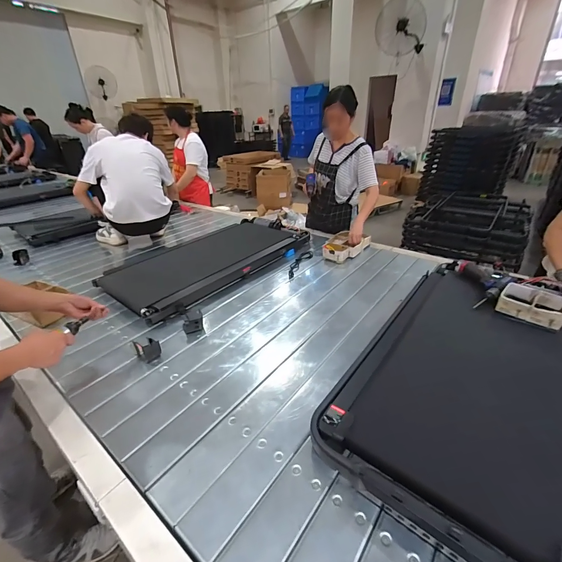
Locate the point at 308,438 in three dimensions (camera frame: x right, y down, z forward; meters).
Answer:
(0.065, 0.374, 0.719)

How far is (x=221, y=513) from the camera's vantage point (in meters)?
0.604

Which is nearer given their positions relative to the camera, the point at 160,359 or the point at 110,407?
the point at 110,407

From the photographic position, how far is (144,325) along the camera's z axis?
116.9 cm

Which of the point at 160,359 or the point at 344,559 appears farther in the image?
the point at 160,359

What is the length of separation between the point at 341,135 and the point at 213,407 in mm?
1594

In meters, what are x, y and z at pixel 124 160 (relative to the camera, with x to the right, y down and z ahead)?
(-0.920, -0.707, 1.787)

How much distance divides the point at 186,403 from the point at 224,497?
0.280 m

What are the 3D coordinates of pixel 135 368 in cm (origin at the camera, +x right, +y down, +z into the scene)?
(-46.9, 28.3, 97.7)

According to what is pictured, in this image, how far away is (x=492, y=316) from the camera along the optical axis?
1004mm

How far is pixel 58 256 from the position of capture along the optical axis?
6.356 ft

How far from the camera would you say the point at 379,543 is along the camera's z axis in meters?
0.548

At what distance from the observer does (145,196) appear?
73.08 inches

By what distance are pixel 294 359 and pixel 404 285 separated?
2.266 feet

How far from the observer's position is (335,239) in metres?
1.778

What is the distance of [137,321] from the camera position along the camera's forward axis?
119.1cm

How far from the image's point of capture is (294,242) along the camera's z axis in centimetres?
174.2

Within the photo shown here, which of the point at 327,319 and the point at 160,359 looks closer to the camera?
the point at 160,359

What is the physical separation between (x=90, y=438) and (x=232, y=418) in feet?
1.154

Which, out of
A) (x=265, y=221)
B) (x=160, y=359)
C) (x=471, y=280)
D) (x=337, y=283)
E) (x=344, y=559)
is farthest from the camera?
(x=265, y=221)

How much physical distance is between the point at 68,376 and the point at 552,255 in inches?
77.84

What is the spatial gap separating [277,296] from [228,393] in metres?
0.581

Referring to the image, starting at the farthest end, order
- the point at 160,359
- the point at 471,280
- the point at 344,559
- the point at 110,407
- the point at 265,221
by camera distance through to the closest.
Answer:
the point at 265,221 → the point at 471,280 → the point at 160,359 → the point at 110,407 → the point at 344,559
